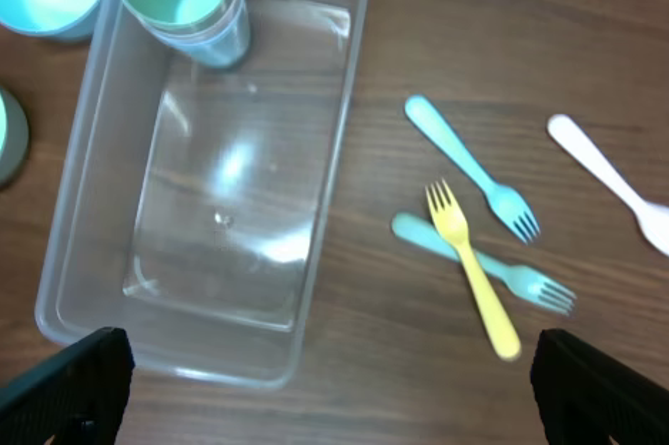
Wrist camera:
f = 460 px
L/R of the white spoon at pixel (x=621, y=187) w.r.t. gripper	right
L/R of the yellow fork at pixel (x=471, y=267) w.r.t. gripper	right
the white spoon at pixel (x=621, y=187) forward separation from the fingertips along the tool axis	283 millimetres
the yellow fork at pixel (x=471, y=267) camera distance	381 millimetres
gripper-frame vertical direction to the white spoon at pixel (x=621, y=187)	down
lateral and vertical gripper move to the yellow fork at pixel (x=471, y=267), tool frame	120 millimetres to the right / 148 millimetres down
